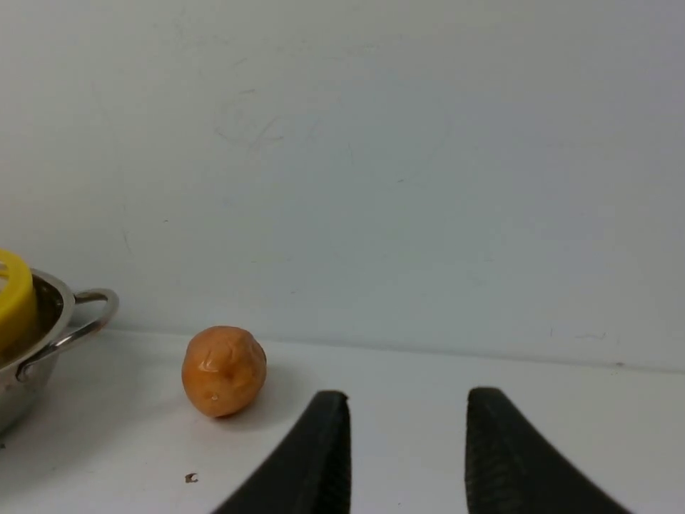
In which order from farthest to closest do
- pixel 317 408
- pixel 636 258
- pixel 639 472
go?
pixel 636 258
pixel 639 472
pixel 317 408

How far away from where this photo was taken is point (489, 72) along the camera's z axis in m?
0.51

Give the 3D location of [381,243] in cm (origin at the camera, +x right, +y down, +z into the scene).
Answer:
(3.5, -1.2, 57.9)

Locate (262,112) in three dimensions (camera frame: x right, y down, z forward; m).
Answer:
(-0.066, -0.121, 0.553)

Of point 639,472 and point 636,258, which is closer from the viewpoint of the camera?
point 639,472

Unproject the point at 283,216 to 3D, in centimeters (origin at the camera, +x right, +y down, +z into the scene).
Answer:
(-5.2, -3.6, 58.5)

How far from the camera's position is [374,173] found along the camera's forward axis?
0.56 m

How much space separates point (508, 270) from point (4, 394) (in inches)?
15.56

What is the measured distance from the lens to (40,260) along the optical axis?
64.2 centimetres

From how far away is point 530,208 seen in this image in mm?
544

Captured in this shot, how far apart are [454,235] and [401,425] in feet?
0.56

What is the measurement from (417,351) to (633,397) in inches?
7.64

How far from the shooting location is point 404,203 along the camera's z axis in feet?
1.84

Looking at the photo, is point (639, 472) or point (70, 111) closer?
point (639, 472)

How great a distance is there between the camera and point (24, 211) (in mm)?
626

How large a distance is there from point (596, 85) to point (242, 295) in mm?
361

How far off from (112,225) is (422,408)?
1.083 ft

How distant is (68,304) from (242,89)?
219 mm

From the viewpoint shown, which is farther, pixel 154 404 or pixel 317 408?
pixel 154 404

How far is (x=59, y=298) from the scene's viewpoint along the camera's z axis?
0.53 m

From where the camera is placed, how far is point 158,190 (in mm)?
596

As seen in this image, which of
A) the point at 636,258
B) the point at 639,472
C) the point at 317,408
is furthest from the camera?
the point at 636,258

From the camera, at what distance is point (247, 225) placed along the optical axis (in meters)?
0.59
